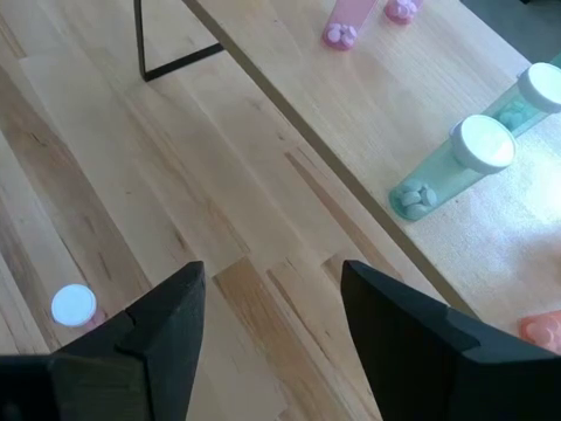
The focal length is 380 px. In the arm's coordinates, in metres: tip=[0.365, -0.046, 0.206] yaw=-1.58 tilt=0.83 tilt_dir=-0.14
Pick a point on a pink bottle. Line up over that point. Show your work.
Pink bottle: pixel (336, 39)
Spot straight below the gripper: (221, 353)
Error right in the picture ≈ 0.060 m
Error up in the picture ≈ 0.184 m
Picture right, in the arm's axes = (cos(yaw), sin(yaw)) = (cos(-1.58), sin(-1.58)) = (-0.009, -1.000)
Picture up, in the arm's axes = (-sin(yaw), cos(yaw)) = (1.000, -0.009)
Move = error right × picture right + error up × picture up = 0.060 × (-0.009, -1.000) + 0.184 × (1.000, -0.009) = (0.183, -0.062) m
Goal = tip + move = (0.365, -0.046) + (0.183, -0.062) = (0.548, -0.108) m
Distance to move = √(0.183² + (-0.062)²) = 0.193 m
Lined up before the move (within 0.02 m)? 0.193 ≥ 0.02, so no
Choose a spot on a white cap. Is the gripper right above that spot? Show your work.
White cap: pixel (482, 136)
Spot straight below the gripper: (221, 353)
Error right in the picture ≈ 0.090 m
Error up in the picture ≈ 0.065 m
Picture right, in the arm's axes = (cos(yaw), sin(yaw)) = (cos(-1.58), sin(-1.58)) = (-0.009, -1.000)
Picture up, in the arm's axes = (-sin(yaw), cos(yaw)) = (1.000, -0.009)
Move = error right × picture right + error up × picture up = 0.090 × (-0.009, -1.000) + 0.065 × (1.000, -0.009) = (0.064, -0.091) m
Goal = tip + move = (0.365, -0.046) + (0.064, -0.091) = (0.429, -0.137) m
Distance to move = √(0.064² + (-0.091)²) = 0.111 m
Lined up (within 0.02 m)? 0.111 ≥ 0.02, so no
